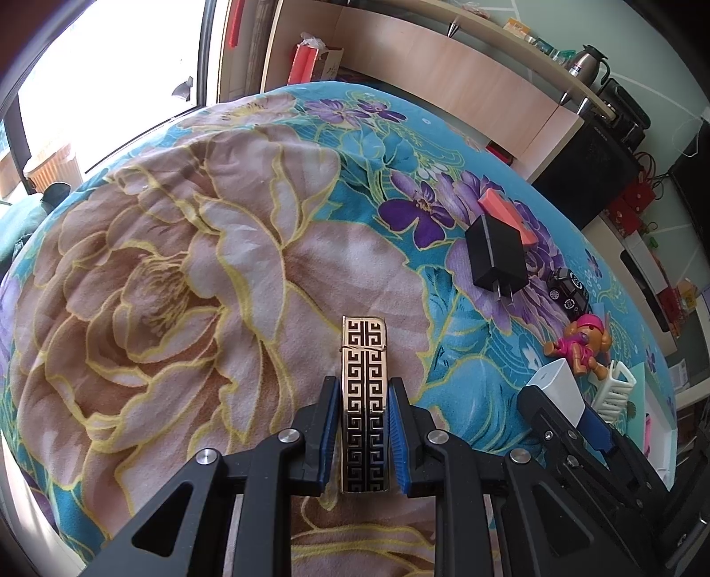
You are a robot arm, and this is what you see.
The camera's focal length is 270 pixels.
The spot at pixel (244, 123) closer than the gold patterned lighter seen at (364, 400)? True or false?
False

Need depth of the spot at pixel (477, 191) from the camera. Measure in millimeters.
247 millimeters

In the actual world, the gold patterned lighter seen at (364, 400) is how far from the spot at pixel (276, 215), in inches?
4.4 inches

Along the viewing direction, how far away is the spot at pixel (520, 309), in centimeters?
18.8 centimeters

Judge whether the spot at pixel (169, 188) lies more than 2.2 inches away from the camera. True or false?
True

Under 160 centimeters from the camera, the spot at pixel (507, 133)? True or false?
True

